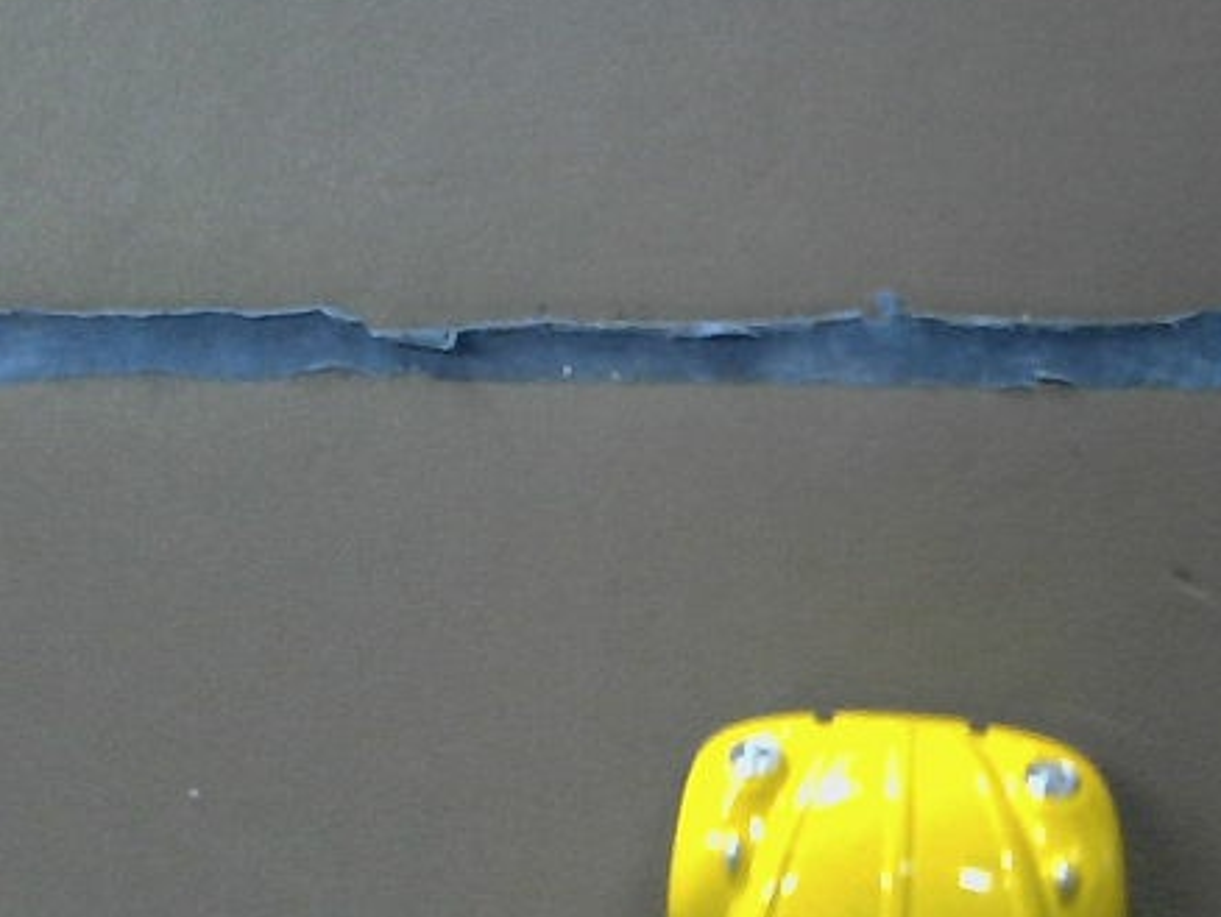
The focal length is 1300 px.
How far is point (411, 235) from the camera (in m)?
0.167
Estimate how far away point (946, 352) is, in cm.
16.0
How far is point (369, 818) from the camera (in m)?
0.157
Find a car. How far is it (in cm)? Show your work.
Pixel: (901, 904)
Edges: (670, 891), (1124, 891)
Apparent size = 1124 - 670 = 454 px
Physical size ≈ 4.8 cm
Depth = focal length × physical size / apparent size = 1300 × 4.8 / 454 = 13.7 cm
